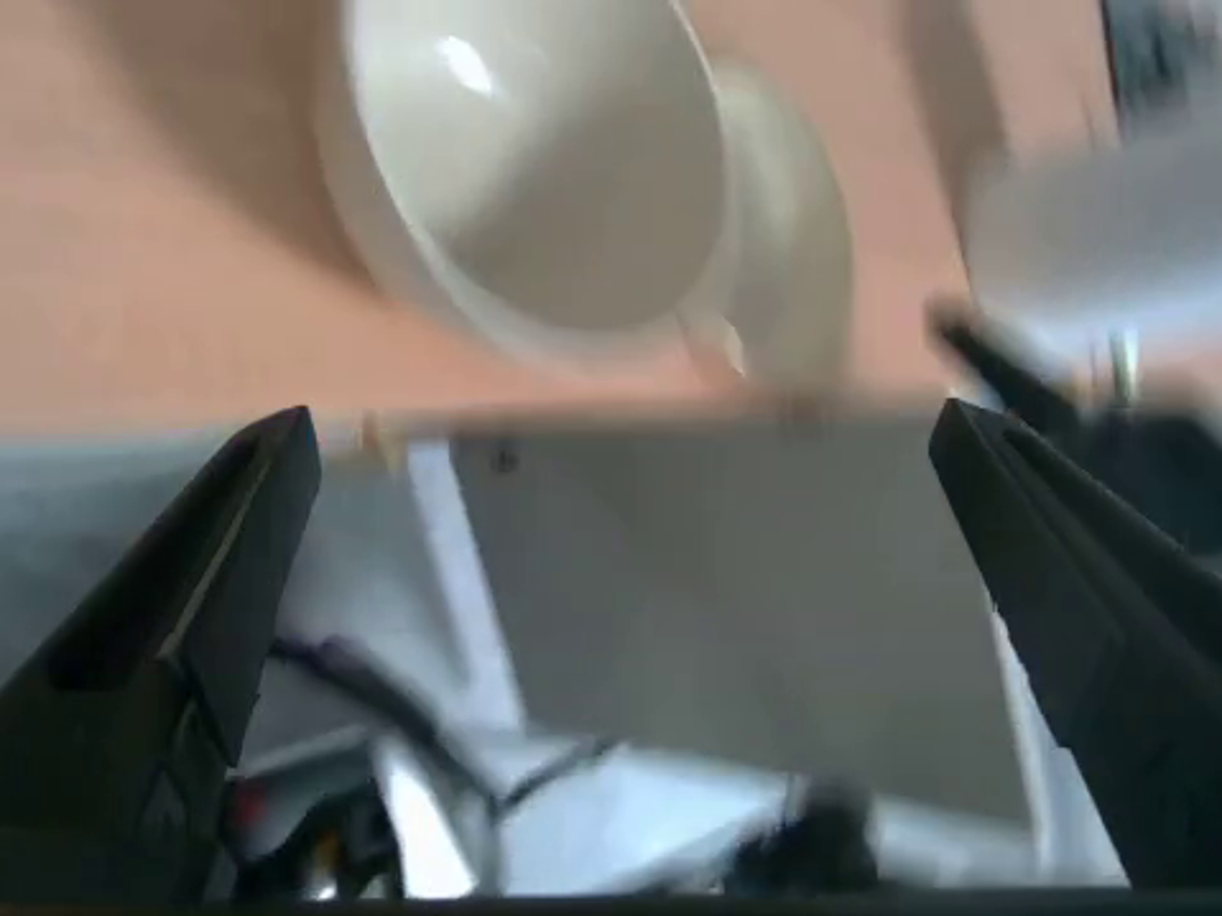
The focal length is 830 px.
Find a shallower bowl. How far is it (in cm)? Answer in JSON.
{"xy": [789, 230], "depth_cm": 42.0}
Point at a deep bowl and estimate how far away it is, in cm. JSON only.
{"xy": [521, 167], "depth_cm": 29.9}
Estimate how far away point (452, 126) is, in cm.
28.4
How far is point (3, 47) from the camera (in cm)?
19.7
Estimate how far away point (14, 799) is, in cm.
6.8
